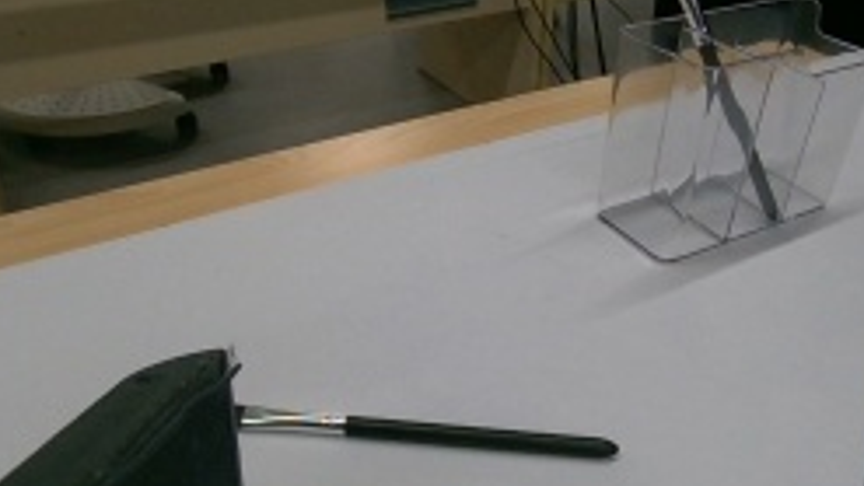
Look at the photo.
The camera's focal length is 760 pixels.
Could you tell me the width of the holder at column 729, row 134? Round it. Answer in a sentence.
I'd say 5 in.
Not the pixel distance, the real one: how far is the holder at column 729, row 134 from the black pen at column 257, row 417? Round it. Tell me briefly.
Close to 10 in.
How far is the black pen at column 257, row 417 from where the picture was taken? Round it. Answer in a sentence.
The camera is 12 in from the black pen at column 257, row 417.
